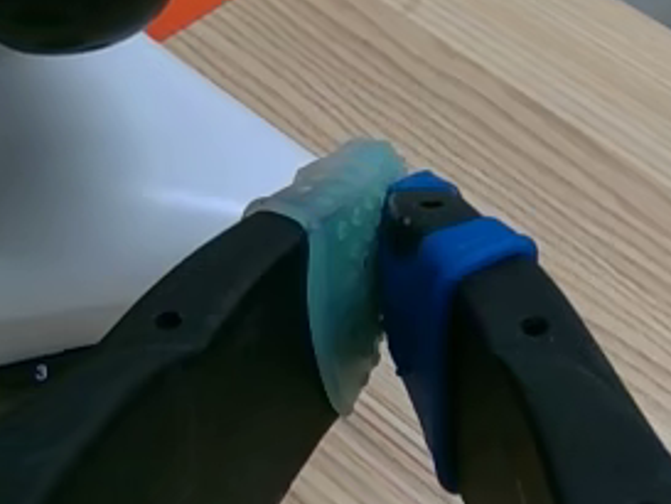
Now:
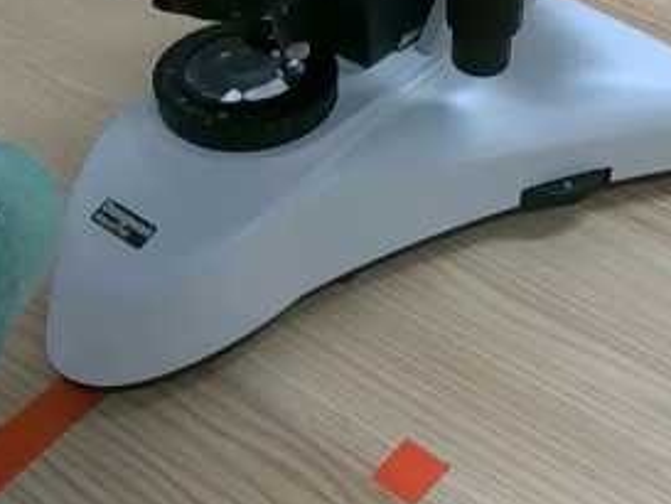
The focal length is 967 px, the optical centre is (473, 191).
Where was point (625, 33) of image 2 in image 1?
[193, 103]
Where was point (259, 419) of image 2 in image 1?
out of view
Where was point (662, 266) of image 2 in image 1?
out of view
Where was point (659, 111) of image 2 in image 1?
hidden
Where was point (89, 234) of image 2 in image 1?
out of view
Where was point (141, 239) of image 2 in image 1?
out of view
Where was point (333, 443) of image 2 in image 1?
out of view
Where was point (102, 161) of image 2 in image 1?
out of view
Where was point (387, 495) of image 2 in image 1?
out of view
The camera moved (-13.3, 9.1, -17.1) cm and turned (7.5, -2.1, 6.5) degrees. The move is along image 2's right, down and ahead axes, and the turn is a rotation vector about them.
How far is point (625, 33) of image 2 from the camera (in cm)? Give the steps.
Same point in image 1: (193, 103)
Lens distortion: small
Corrected for the turn = (193, 103) rotated by (-7.5, 2.1, -6.5) degrees = (230, 260)
Parallax in x = 230 - 625 = -395 px
Pixels from centre = 230 - 473 = -243 px
Depth = (focal length · move right - pixels from centre · move ahead) / parallax = (967 · (-13.3) - (-243) · (-17.1)) / (-395) = (-12861.1 - 4155.3) / (-395) = -17016.4 / (-395) = 43.1 cm
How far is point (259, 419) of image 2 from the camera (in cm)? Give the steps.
Same point in image 1: out of view, so can't triangulate
Depth ≈ 34.4 cm
